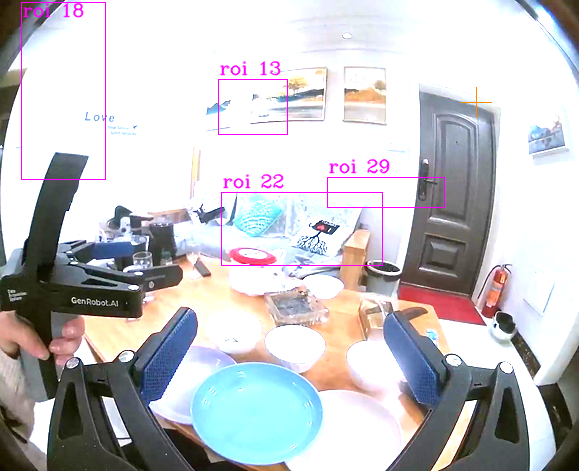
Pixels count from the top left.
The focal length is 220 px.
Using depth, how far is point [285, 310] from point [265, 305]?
2.8 in
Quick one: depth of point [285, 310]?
25.4 in
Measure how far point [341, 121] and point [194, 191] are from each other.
69.3 in
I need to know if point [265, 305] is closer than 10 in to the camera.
no
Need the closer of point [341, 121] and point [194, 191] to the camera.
point [341, 121]
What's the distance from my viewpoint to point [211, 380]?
12.0 in
